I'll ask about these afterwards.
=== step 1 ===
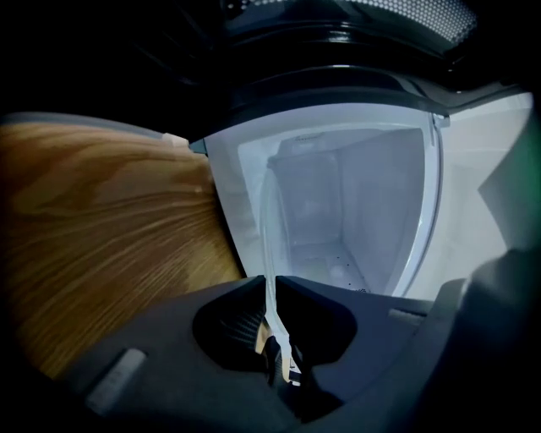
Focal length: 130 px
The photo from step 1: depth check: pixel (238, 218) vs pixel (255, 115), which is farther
Pixel (238, 218) is the farther one.
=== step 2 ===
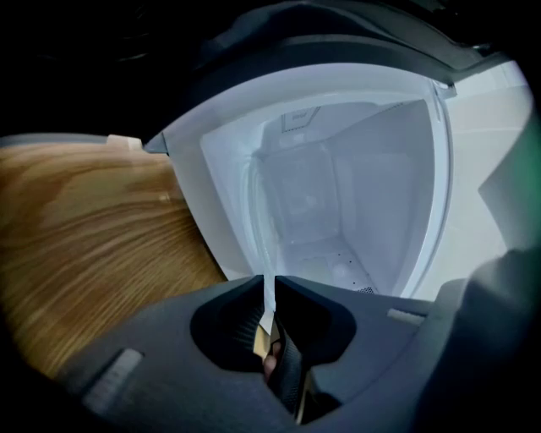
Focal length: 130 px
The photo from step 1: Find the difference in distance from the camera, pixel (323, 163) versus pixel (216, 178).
Approximately 7.4in.
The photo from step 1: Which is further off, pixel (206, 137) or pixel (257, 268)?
It's pixel (257, 268).
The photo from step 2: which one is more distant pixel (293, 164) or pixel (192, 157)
I think pixel (293, 164).
